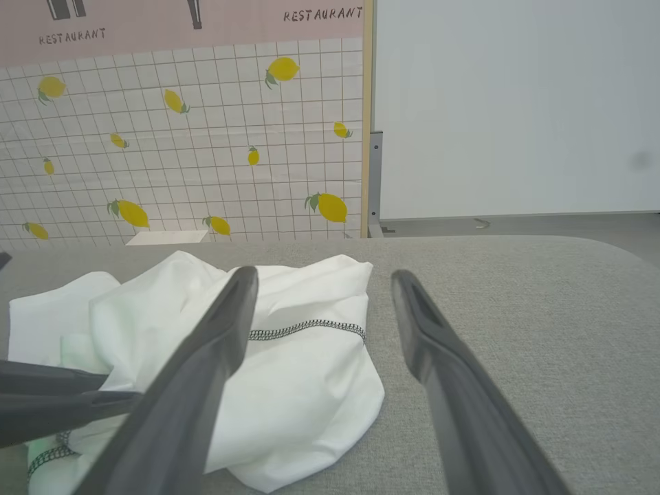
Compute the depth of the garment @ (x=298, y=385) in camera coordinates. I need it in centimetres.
20.6cm

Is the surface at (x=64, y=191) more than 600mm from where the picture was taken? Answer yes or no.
yes

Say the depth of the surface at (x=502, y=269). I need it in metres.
0.385m

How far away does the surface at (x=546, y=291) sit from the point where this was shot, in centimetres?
34.9cm

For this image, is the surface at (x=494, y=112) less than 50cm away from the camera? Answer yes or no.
no

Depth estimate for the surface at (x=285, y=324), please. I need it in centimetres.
25.0cm

